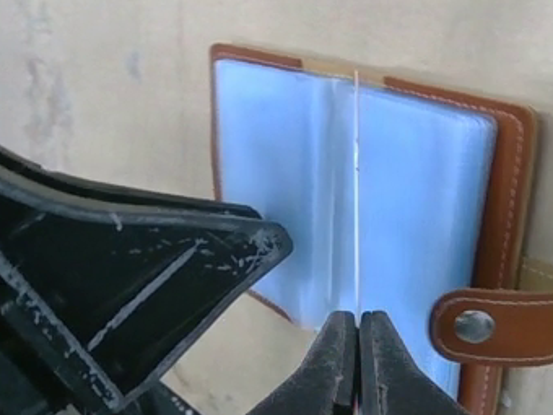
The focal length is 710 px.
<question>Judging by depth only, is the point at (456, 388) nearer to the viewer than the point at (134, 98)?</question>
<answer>Yes.</answer>
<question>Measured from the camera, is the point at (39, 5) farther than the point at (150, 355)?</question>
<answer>Yes.</answer>
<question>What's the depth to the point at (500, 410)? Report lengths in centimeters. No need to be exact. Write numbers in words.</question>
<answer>Twenty-one centimetres.</answer>
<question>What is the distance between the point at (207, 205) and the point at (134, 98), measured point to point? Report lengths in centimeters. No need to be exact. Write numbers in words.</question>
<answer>Fourteen centimetres.</answer>
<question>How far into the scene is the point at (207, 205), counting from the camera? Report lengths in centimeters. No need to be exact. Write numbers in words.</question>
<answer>Twenty-six centimetres.</answer>
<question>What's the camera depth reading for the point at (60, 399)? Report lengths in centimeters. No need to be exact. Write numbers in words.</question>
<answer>Twenty-two centimetres.</answer>
